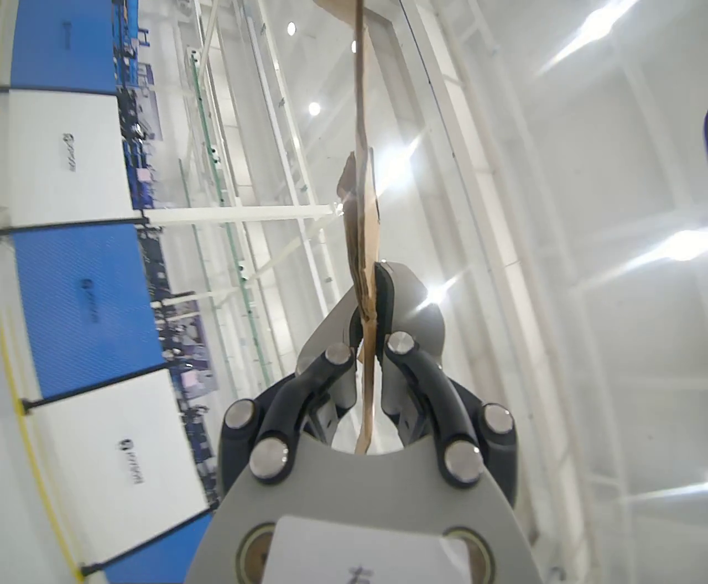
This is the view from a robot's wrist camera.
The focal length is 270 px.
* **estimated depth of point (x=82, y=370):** 83.9 in
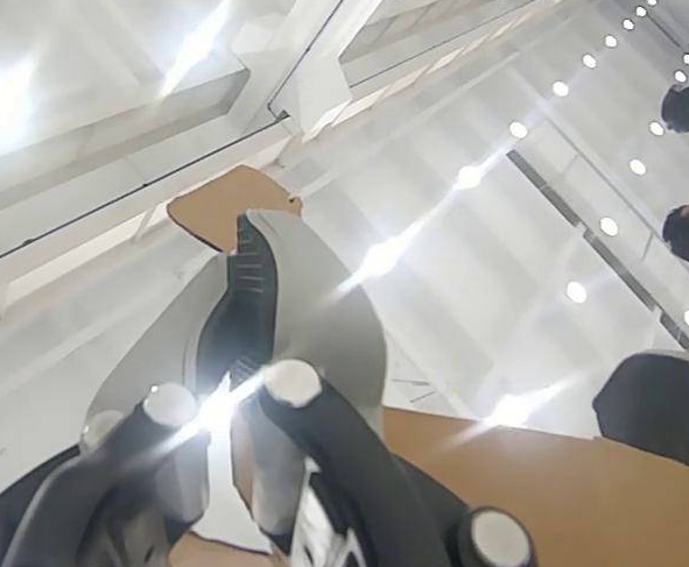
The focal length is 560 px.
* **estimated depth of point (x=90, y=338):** 171.3 in
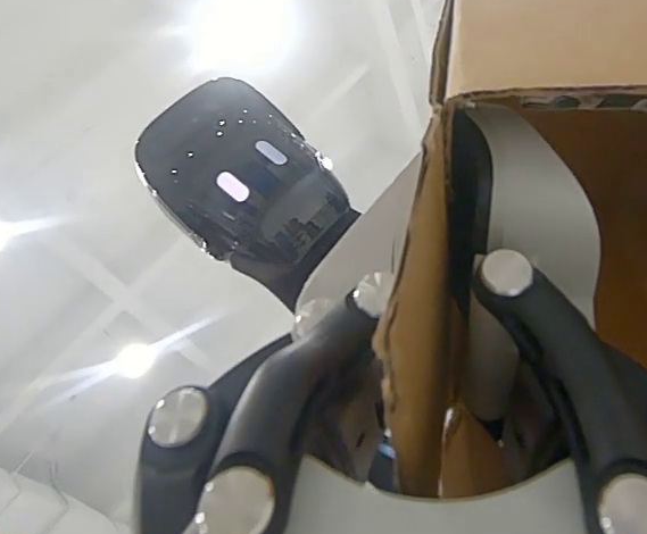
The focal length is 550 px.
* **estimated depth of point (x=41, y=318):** 154.2 in
